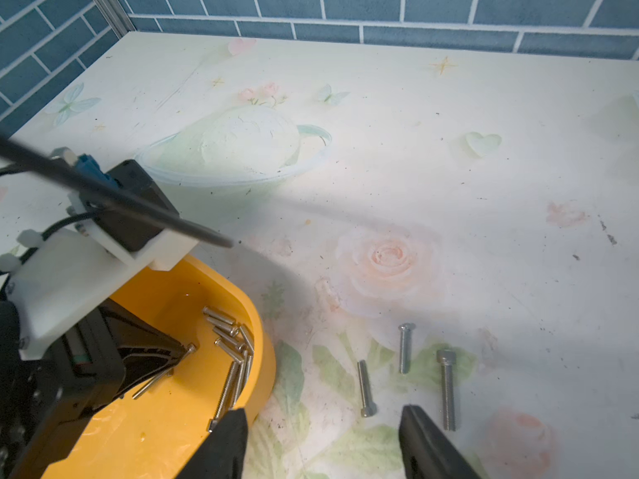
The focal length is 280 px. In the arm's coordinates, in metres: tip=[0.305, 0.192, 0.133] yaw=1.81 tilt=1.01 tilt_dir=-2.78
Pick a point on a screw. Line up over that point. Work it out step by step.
Screw: pixel (368, 406)
Going straight down, the gripper lands at: (349, 429)
Offset right in the image ≈ 0.014 m
Offset up in the image ≈ 0.013 m
Image right, in the arm's axes = (cos(yaw), sin(yaw)) = (cos(1.81), sin(1.81)) = (-0.237, 0.972)
Image up, in the arm's axes = (-sin(yaw), cos(yaw)) = (-0.972, -0.237)
Move = offset right * image right + offset up * image up = 0.014 * (-0.237, 0.972) + 0.013 * (-0.972, -0.237) = (-0.016, 0.011) m
Target = tip + move = (0.305, 0.192) + (-0.016, 0.011) = (0.289, 0.203) m
Length of the move = sqrt((-0.016)^2 + 0.011^2) = 0.019 m
Already lined up (within 0.02 m)? 0.019 < 0.02, so yes
